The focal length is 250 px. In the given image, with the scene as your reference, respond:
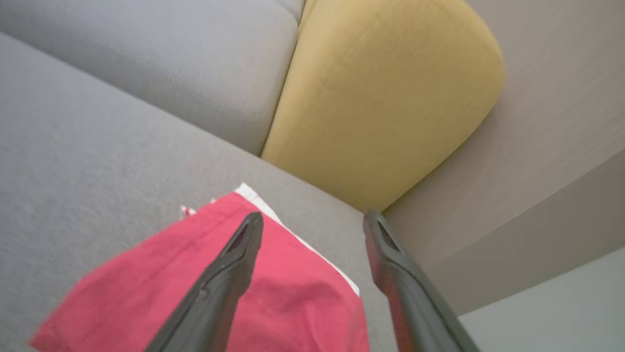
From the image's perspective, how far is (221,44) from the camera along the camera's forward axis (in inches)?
21.09

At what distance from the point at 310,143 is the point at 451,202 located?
27.6cm

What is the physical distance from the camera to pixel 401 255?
0.08 m

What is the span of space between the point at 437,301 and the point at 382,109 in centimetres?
40.2

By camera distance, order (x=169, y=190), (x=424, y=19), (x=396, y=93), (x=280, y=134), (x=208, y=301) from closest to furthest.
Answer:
(x=208, y=301), (x=169, y=190), (x=424, y=19), (x=396, y=93), (x=280, y=134)

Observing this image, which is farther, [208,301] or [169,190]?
[169,190]

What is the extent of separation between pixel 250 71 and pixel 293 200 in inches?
14.09

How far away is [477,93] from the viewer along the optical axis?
414 mm

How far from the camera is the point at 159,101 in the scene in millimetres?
454

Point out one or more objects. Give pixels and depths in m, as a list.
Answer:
- beige wall (543, 122): 0.361 m
- garment (135, 301): 0.138 m

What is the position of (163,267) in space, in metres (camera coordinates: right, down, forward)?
(-0.098, 0.060, 0.158)

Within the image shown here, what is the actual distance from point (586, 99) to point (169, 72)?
2.044 ft

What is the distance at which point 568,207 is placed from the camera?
351 mm

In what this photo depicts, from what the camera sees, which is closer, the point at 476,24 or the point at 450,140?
the point at 476,24

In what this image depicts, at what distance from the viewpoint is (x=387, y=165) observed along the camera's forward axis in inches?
20.22

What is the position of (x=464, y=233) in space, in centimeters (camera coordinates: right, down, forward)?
(24.8, 9.3, 40.2)

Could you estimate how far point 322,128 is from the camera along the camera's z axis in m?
0.46

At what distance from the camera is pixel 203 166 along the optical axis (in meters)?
0.27
